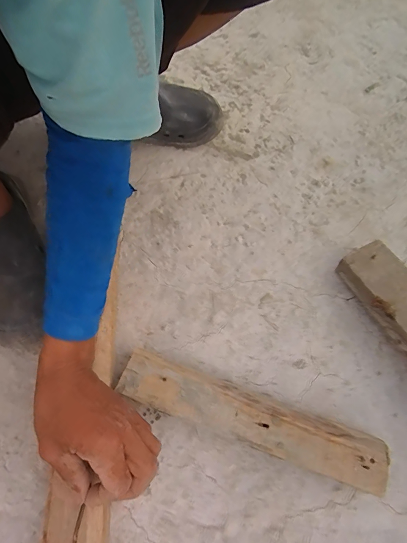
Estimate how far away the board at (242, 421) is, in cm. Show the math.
Opposite edges: (124, 369), (388, 471)
Physical span ≈ 32.6 cm
Span in pixels = √((388 − 124)² + (471 − 369)²) = 283 px
Focal length ≈ 320 px
Depth = focal length × physical span / span in pixels = 320 × 32.6 / 283 = 36.9 cm
